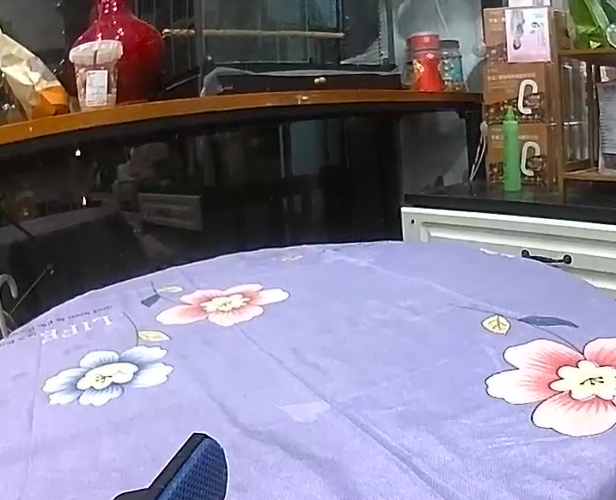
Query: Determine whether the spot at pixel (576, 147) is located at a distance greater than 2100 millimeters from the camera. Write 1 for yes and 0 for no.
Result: 0
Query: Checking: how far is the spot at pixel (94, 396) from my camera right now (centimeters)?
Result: 44.0 centimeters
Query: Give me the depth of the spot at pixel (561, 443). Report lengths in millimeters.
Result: 282 millimeters
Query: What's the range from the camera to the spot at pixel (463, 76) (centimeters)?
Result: 139.1 centimeters
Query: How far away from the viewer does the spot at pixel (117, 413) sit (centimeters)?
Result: 40.5 centimeters
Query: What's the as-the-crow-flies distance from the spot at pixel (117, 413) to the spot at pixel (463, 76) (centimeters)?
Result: 130.5 centimeters
